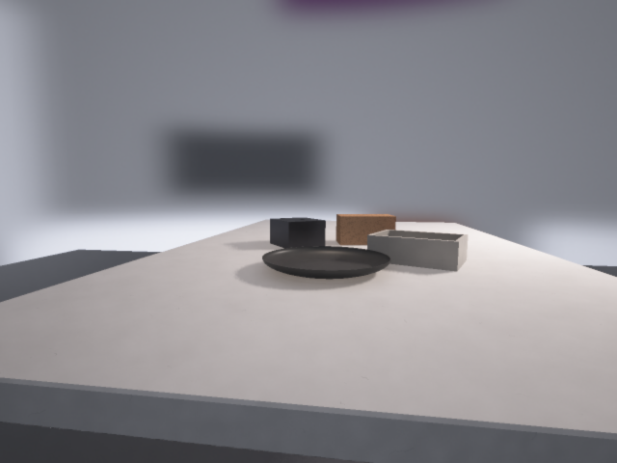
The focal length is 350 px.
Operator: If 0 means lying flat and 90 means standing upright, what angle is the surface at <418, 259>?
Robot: 90 deg
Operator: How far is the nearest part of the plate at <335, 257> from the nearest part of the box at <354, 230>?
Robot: 142 mm
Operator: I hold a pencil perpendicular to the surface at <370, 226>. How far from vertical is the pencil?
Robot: 90 deg
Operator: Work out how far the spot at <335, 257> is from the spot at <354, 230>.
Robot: 172 mm
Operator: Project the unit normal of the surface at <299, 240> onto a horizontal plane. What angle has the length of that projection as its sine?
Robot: 90 deg
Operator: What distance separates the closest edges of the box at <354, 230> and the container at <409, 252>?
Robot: 82 mm
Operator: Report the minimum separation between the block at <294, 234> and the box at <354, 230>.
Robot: 33 mm
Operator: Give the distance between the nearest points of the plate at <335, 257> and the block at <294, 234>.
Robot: 96 mm
